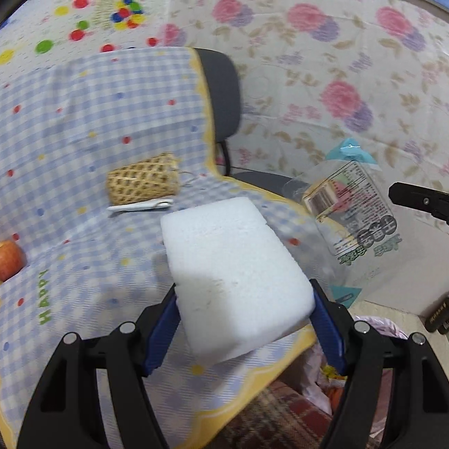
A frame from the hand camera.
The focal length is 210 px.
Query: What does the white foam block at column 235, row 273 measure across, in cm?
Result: I'd put it at 6.7 cm.
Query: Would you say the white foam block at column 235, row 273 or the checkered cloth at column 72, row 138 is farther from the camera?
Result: The checkered cloth is deeper.
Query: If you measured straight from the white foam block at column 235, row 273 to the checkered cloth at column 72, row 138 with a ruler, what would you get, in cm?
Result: It comes to 39.0 cm.
